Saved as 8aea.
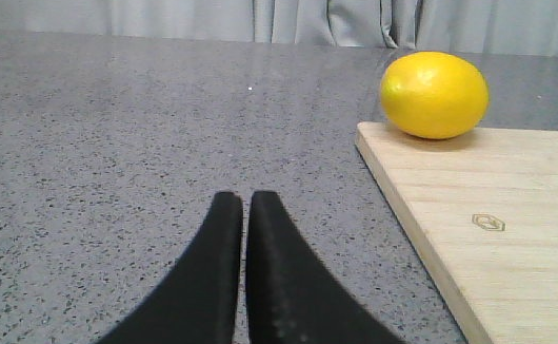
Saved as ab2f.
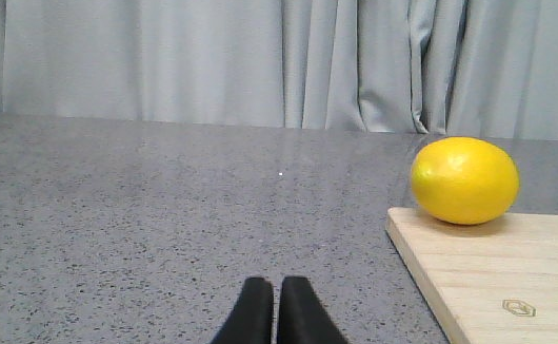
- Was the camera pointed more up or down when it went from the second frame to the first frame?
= down
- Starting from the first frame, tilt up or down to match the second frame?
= up
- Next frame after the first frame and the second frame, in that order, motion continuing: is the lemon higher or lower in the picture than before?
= lower
